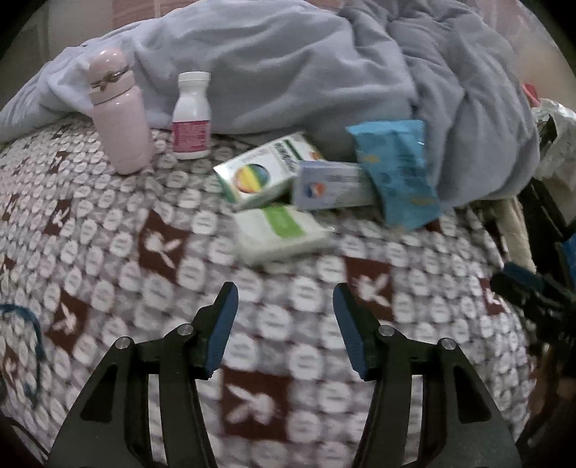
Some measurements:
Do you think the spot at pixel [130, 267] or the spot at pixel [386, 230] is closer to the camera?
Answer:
The spot at pixel [130, 267]
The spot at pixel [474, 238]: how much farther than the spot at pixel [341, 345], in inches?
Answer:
Around 2.7 inches
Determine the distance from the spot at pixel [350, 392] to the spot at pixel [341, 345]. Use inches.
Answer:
Around 1.6 inches
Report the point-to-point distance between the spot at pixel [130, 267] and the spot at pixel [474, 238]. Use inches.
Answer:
Around 16.1 inches
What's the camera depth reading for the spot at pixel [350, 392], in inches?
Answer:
Around 5.3 inches
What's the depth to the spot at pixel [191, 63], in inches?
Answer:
Around 7.7 inches
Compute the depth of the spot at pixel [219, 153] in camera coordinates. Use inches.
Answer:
Around 10.6 inches
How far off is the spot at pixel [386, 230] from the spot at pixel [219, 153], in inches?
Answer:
Around 8.9 inches
